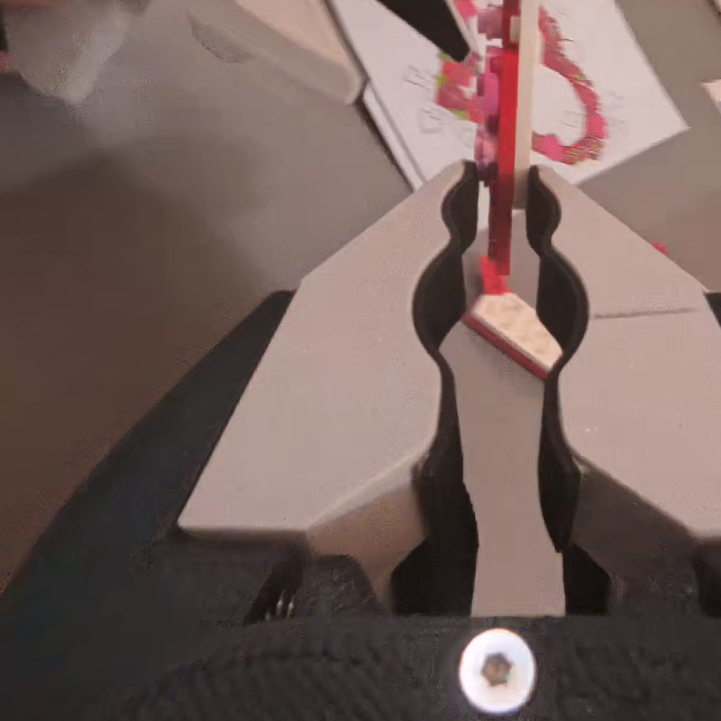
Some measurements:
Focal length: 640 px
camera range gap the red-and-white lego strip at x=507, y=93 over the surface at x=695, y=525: 49 mm
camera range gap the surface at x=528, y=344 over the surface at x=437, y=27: 93 mm
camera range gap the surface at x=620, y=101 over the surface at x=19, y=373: 90 mm
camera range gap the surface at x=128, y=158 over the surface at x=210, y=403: 130 mm
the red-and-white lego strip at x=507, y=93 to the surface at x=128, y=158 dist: 146 mm
